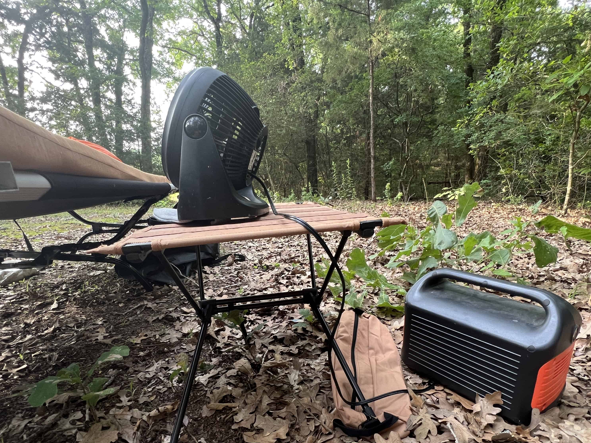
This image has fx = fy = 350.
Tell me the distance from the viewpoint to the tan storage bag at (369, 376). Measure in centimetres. 67.8 centimetres or so.
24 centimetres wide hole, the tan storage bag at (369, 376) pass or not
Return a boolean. true
